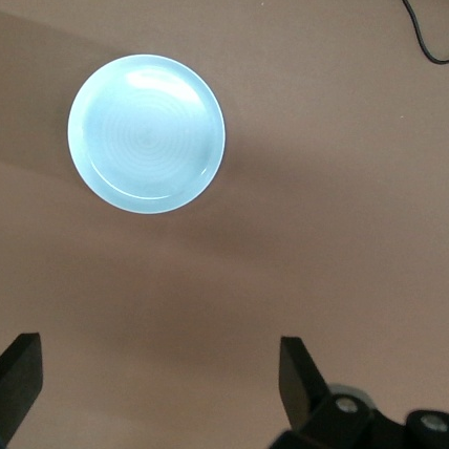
The TCP reaches the plate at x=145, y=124 after a tool-frame translation of 41 millimeters to the left, 111 millimeters up and 340 millimeters forward.
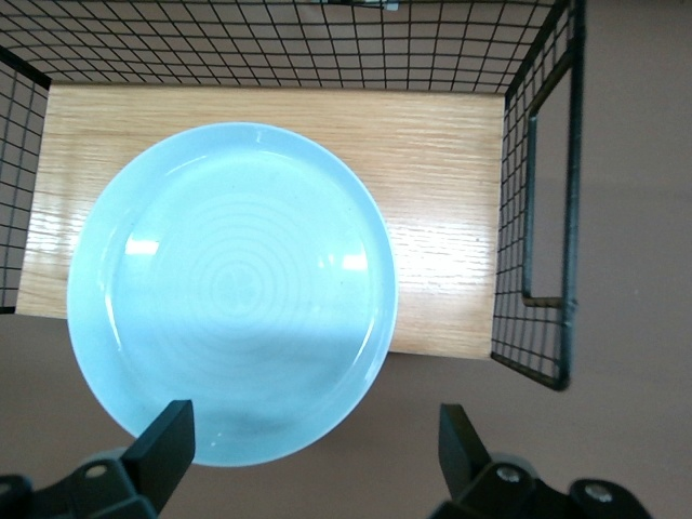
The TCP reaches the plate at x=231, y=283 after a tool-frame translation of 56 millimeters to the left, 37 millimeters up and 84 millimeters forward.
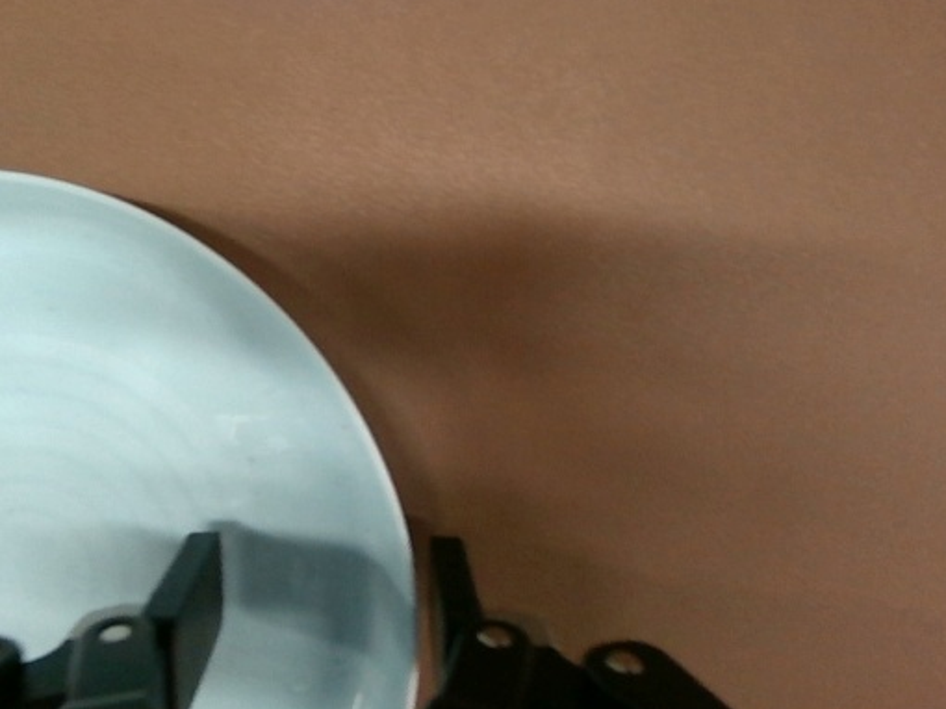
The TCP reaches the plate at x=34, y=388 after a tool-frame translation of 64 millimeters to the left, 44 millimeters up and 2 millimeters back.
